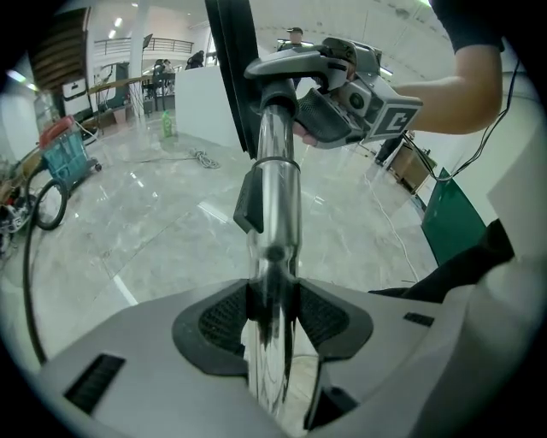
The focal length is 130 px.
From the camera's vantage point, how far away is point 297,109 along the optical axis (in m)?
0.122

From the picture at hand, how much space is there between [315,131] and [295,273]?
0.158m

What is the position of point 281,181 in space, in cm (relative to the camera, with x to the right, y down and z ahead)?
(0.8, -3.1, 11.0)

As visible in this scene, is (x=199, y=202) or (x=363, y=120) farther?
(x=199, y=202)

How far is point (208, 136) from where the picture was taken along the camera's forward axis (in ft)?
2.872

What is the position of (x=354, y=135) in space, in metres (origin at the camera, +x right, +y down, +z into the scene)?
(0.098, -0.099, 0.125)

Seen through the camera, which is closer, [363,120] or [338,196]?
[363,120]

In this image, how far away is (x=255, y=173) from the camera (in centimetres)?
11.1

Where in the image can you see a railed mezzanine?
(173, 46)

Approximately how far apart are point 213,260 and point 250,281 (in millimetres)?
305

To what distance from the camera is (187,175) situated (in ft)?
1.865

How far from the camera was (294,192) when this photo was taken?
0.366 ft

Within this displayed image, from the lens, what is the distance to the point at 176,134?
0.908 m

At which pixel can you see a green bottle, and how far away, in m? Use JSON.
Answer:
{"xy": [168, 124], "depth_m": 0.783}

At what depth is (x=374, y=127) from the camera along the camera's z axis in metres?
0.101

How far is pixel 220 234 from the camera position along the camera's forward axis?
1.359ft

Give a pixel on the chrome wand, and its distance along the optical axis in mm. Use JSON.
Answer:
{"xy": [275, 171], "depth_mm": 111}

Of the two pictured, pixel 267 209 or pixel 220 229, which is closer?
pixel 267 209

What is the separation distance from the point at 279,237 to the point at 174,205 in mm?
518

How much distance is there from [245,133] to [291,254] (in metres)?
0.202
